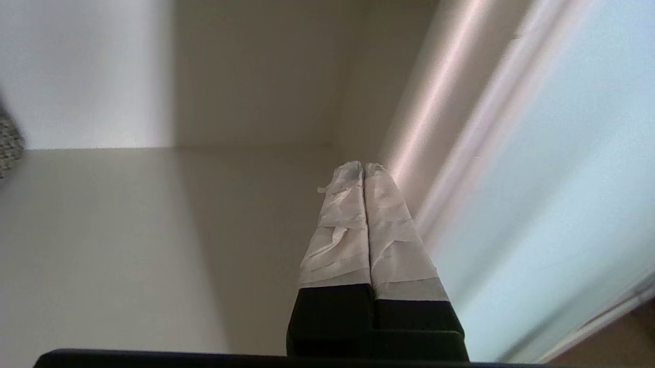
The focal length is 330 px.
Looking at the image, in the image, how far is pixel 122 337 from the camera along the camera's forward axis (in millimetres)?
367

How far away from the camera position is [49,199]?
50.5 centimetres

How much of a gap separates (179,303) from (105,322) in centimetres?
8.0

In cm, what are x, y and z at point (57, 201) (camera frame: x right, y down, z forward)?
(-41.5, 1.9, 50.4)

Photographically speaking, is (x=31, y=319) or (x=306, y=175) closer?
(x=31, y=319)

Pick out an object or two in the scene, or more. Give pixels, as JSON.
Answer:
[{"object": "bare shelf", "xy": [103, 246]}]

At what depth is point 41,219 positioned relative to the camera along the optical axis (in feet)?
1.553

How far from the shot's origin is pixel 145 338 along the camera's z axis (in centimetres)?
37.5

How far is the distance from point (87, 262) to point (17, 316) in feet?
0.286

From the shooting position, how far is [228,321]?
1.374 ft

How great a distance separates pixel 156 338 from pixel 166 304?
1.82 inches

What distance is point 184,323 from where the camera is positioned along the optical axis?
1.318 feet

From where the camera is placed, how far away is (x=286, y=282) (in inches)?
19.50

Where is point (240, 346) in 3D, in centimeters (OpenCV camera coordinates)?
(-10.6, 18.9, 39.7)

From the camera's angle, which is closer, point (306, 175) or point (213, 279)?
point (213, 279)

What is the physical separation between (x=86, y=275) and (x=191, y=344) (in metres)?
0.168

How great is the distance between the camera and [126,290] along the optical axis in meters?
0.416
